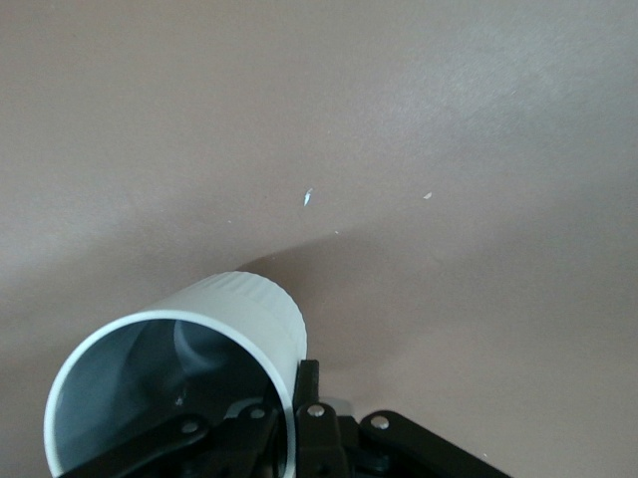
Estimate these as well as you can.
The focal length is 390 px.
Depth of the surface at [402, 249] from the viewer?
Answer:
9.0in
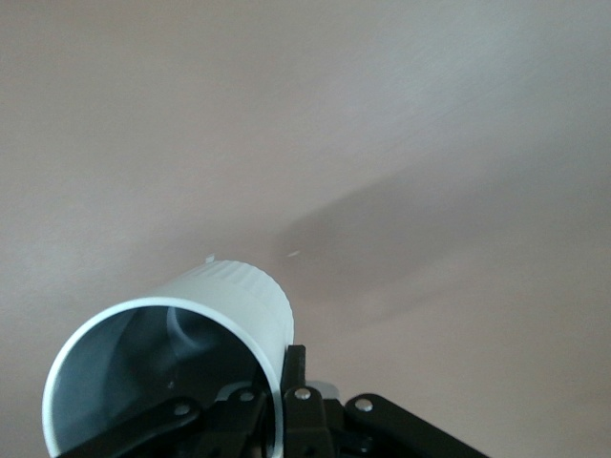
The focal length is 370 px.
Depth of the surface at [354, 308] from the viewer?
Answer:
12.6in
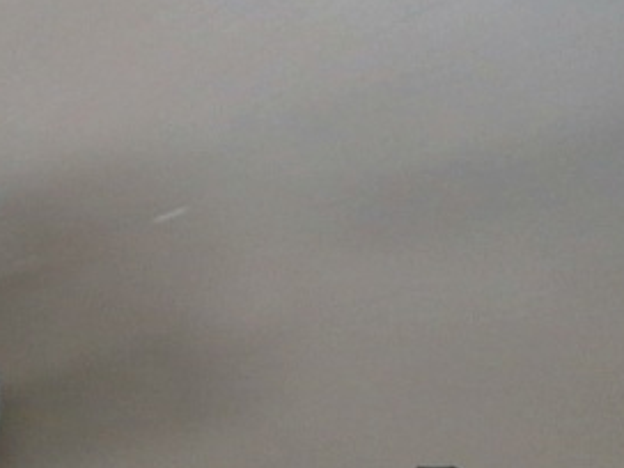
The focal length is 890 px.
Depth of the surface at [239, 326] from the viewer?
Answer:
13.5in
